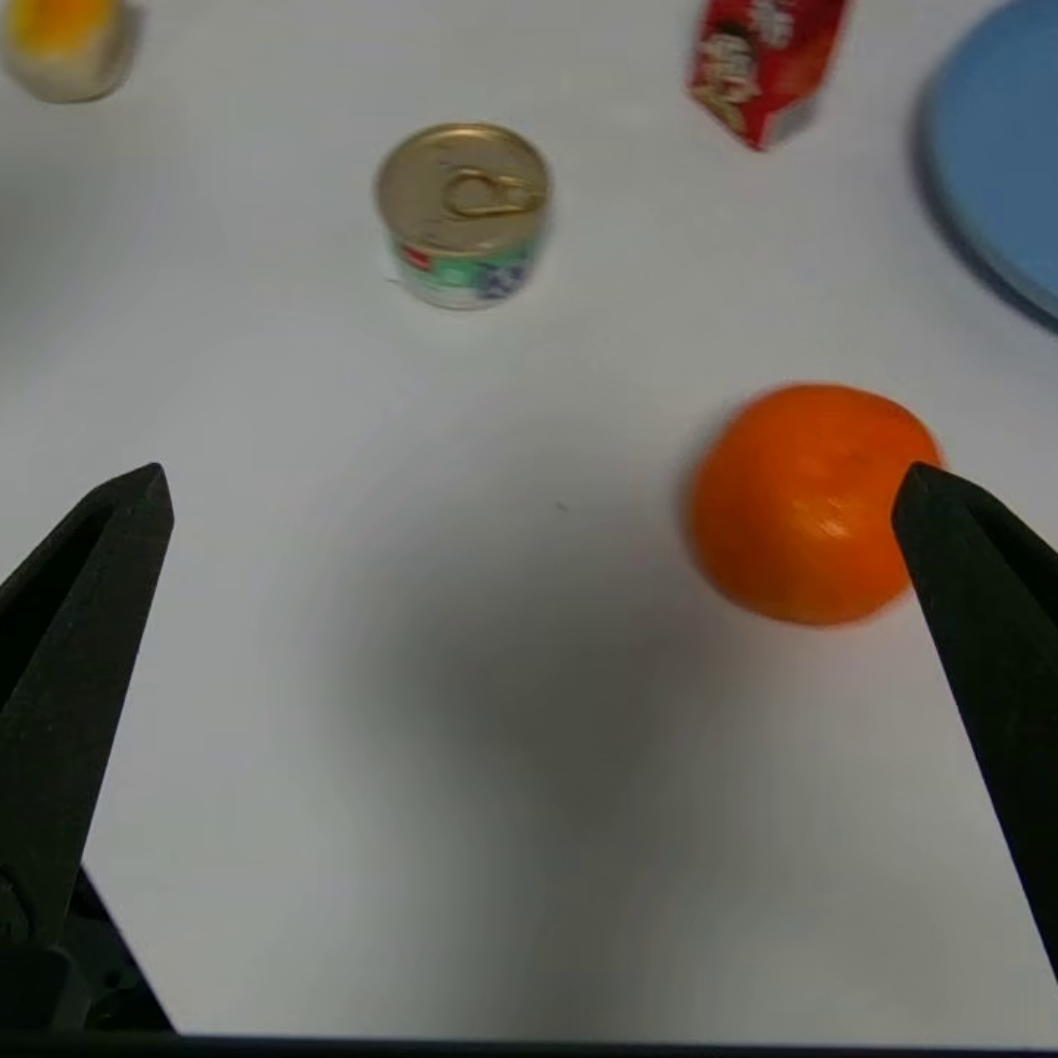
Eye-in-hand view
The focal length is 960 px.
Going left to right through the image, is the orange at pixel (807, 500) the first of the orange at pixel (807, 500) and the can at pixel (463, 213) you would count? no
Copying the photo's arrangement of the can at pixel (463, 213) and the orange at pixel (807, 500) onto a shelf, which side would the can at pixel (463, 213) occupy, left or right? left
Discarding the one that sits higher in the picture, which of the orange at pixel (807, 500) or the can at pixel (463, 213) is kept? the orange
